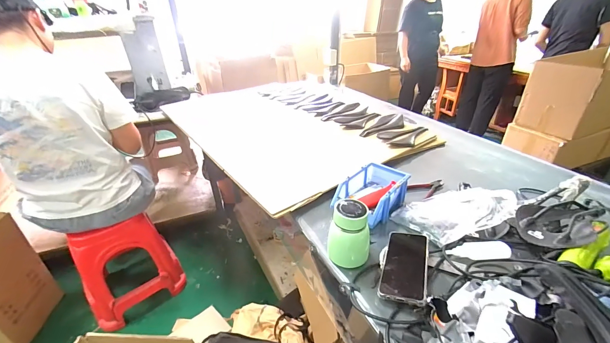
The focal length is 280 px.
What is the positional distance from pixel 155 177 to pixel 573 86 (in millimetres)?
2743

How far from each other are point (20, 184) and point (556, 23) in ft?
10.702

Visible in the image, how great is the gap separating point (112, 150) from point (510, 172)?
1407 mm

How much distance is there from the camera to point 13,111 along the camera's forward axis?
92.3cm

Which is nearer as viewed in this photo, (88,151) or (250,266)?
(88,151)

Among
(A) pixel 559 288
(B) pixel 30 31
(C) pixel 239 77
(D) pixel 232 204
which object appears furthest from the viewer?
(C) pixel 239 77

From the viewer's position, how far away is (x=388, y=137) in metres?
0.979

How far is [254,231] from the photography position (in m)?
1.645

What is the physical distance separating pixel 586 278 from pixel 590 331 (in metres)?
0.122

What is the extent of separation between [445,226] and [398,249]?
11.6 centimetres

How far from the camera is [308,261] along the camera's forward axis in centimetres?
93.3

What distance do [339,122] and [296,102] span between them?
0.367 m

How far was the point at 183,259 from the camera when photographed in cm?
172.3

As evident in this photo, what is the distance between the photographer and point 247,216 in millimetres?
1752

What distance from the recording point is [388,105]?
130.4 cm

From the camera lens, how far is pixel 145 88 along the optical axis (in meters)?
1.781

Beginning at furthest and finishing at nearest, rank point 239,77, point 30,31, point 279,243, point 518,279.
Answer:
1. point 239,77
2. point 279,243
3. point 30,31
4. point 518,279

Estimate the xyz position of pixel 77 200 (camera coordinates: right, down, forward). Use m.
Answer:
(-0.884, 0.113, 1.089)

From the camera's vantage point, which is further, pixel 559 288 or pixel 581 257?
pixel 581 257

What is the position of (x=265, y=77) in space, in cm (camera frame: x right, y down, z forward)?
(-32.1, -76.5, 227.7)

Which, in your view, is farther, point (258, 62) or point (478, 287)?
point (258, 62)

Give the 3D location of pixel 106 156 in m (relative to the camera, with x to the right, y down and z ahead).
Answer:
(-0.776, -0.060, 1.092)

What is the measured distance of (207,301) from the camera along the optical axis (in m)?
1.466
